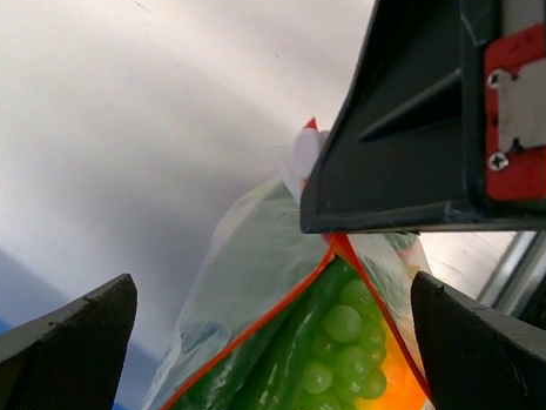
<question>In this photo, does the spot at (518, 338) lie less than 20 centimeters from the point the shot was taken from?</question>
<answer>Yep</answer>
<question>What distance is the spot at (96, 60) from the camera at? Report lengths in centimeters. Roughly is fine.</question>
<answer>Somewhere near 39 centimeters.</answer>
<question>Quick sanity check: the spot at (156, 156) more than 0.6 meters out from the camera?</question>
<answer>Nope</answer>
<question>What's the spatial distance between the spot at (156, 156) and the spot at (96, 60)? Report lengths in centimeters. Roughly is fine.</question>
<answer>About 10 centimeters, straight-line.</answer>
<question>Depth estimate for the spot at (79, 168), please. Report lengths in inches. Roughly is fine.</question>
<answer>The depth is 15 inches.</answer>
